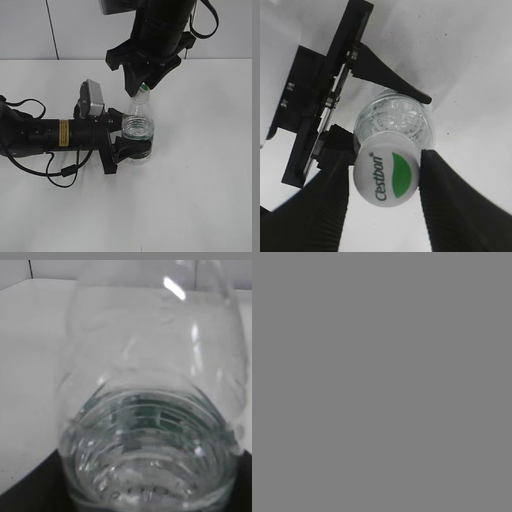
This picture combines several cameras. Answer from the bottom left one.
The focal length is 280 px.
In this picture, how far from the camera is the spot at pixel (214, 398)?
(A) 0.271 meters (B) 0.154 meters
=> (A)
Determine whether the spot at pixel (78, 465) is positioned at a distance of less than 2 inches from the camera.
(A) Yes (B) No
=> (B)
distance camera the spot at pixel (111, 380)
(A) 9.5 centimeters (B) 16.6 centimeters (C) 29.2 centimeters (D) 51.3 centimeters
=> (C)
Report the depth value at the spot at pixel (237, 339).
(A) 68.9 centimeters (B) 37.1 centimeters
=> (B)
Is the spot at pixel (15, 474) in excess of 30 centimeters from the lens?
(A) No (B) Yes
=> (A)
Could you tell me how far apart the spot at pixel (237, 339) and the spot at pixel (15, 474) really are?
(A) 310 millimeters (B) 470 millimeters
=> (A)
